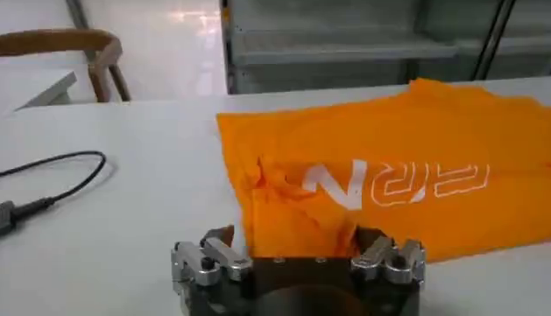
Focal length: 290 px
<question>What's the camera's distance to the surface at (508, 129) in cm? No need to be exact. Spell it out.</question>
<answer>forty-one centimetres</answer>
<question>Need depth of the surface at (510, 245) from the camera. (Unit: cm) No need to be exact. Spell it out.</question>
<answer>twenty-three centimetres</answer>
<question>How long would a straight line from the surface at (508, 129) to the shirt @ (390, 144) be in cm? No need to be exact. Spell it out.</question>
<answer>nineteen centimetres</answer>
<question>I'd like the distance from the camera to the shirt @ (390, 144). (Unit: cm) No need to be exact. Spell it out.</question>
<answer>thirty-seven centimetres</answer>
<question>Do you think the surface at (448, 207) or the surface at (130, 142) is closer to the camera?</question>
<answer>the surface at (448, 207)</answer>
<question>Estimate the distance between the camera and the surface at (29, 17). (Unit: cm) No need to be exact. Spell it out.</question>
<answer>one hundred thirty-seven centimetres</answer>
